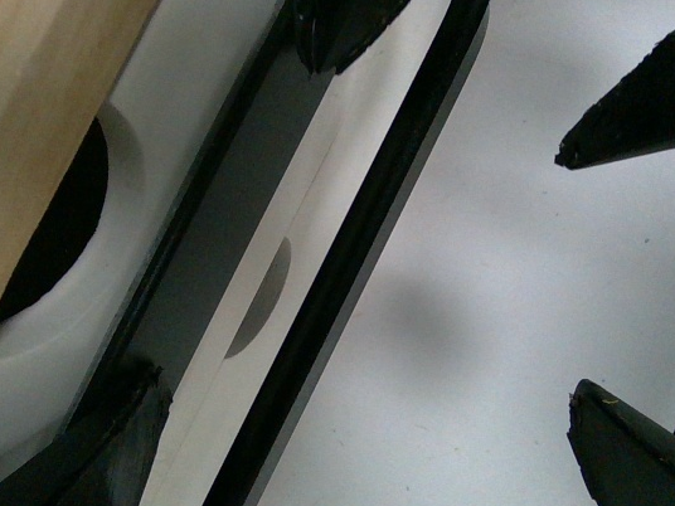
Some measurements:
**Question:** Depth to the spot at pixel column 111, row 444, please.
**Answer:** About 7.7 cm from the camera.

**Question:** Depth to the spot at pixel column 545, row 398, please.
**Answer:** About 24.7 cm from the camera.

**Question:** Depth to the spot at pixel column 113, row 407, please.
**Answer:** About 8.2 cm from the camera.

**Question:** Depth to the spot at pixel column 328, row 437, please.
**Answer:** About 26.6 cm from the camera.

